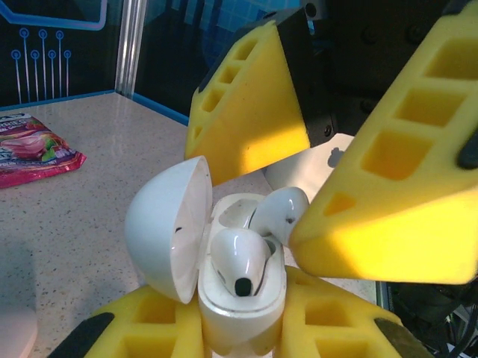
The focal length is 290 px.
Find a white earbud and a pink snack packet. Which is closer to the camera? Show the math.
White earbud: at (281, 209), depth ≈ 7.2 cm
Pink snack packet: at (33, 153), depth ≈ 40.9 cm
Depths: 7.2 < 40.9
Closer to the camera: white earbud
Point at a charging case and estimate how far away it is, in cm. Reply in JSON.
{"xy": [172, 223], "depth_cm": 5.9}
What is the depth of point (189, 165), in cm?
7.5
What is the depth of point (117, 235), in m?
0.367
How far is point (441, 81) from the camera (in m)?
0.057
